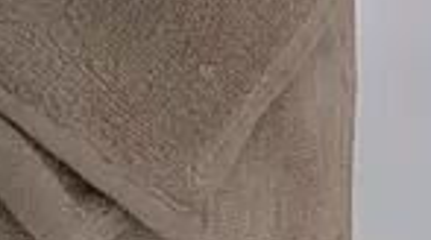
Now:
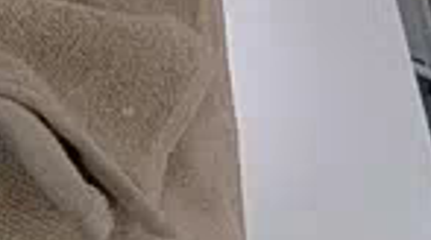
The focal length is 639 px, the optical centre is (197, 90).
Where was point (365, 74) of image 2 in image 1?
out of view
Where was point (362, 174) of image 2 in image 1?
out of view
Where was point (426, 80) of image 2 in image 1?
out of view
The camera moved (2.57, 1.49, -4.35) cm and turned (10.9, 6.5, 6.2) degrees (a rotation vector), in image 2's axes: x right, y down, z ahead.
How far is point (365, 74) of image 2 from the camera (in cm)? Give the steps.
In image 1: out of view, so can't triangulate
Depth by eye ≈ 47.1 cm
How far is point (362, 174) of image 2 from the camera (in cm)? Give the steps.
In image 1: out of view, so can't triangulate
Depth by eye ≈ 41.7 cm
